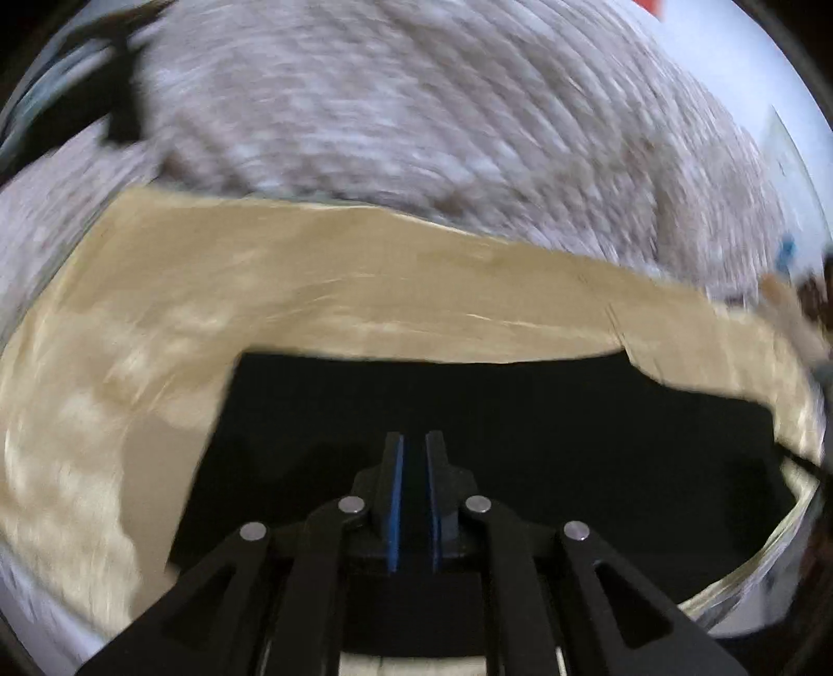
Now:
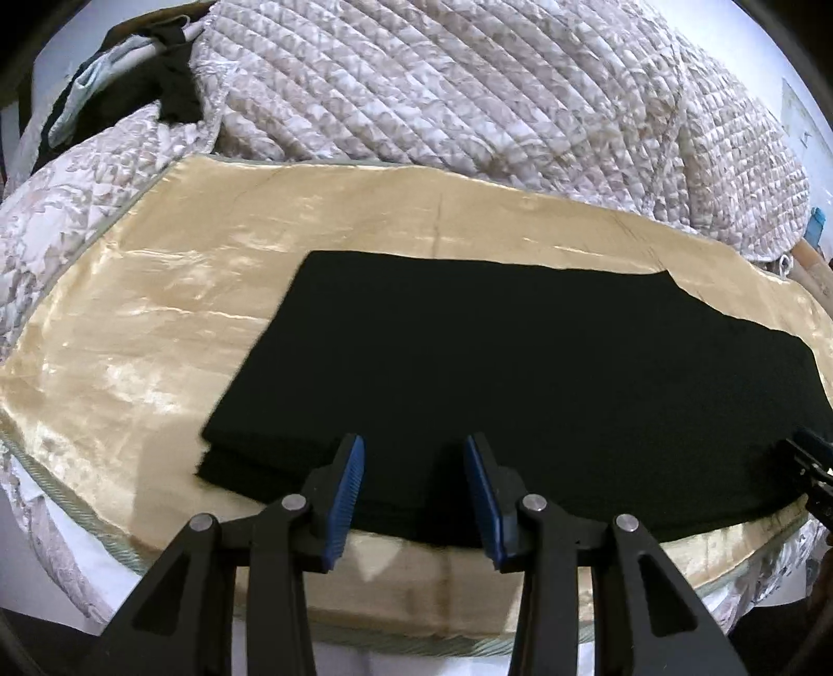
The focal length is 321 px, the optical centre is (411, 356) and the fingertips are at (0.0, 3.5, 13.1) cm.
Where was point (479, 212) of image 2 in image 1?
[429, 270]
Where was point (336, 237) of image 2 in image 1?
[275, 311]
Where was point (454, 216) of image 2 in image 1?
[401, 277]
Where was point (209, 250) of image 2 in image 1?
[146, 328]
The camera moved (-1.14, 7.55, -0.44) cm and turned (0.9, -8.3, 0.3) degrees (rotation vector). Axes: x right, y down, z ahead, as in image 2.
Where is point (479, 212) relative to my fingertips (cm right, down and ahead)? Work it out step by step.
In image 1: (429, 270)
Lens distortion: too large to triangulate
Estimated depth ~ 30.2 cm
Right of the camera ~ 7.0 cm
Down from the camera ~ -15.0 cm
Offset = (right, down, depth) - fingertips = (7.0, -15.0, 30.2) - (0.0, 3.5, 13.1) = (7.0, -18.5, 17.1) cm
Is that point where the fingertips would close? no
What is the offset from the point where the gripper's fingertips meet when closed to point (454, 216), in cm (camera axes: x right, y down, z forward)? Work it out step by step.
In image 1: (401, 277)
Lens distortion: too large to triangulate
Estimated depth ~ 28.8 cm
Right of the camera ~ 4.2 cm
Down from the camera ~ -13.7 cm
Offset = (right, down, depth) - fingertips = (4.2, -13.7, 28.8) - (0.0, 3.5, 13.1) = (4.2, -17.2, 15.7) cm
Is that point where the fingertips would close? no
